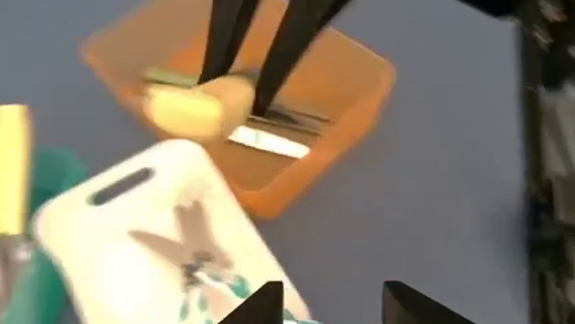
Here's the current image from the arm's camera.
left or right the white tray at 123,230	left
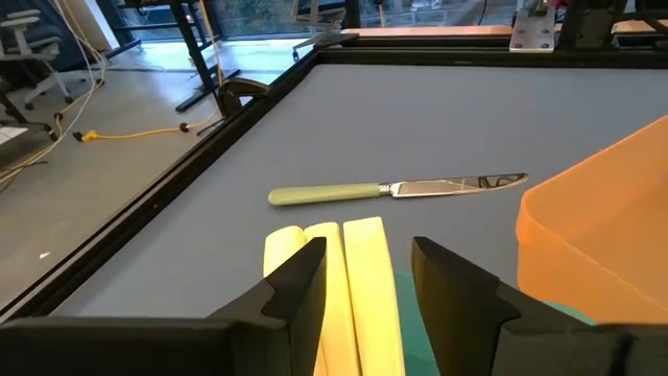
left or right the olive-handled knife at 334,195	left
